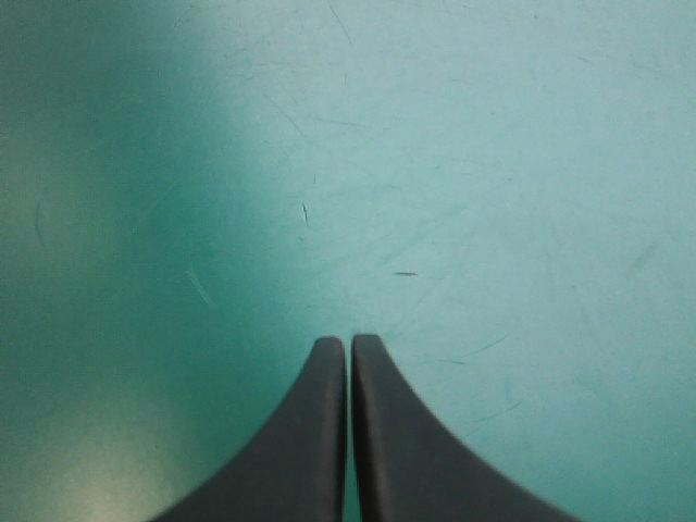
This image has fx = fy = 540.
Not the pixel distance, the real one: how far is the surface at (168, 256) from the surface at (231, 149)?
About 5 cm
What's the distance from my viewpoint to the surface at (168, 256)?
About 22 cm
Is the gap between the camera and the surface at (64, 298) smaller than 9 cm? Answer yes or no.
No
